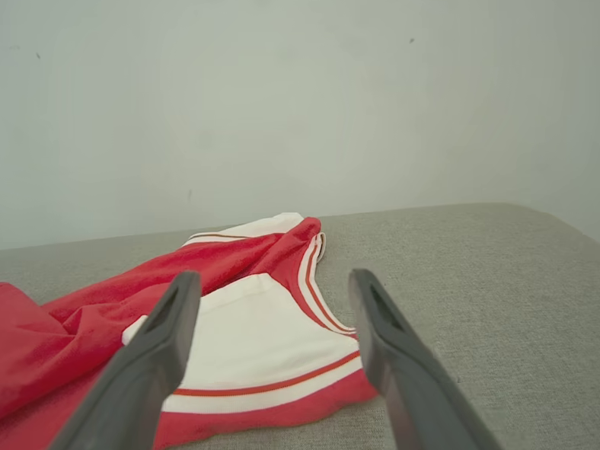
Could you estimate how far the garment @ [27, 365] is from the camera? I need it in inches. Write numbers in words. Nine inches.
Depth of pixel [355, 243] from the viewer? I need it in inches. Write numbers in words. Sixteen inches.
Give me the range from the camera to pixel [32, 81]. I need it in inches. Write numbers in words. Twenty-three inches.
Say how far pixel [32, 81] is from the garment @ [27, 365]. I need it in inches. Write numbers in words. Twenty-two inches.
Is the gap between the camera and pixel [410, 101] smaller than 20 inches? No.
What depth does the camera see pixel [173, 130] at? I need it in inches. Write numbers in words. Twenty-five inches.
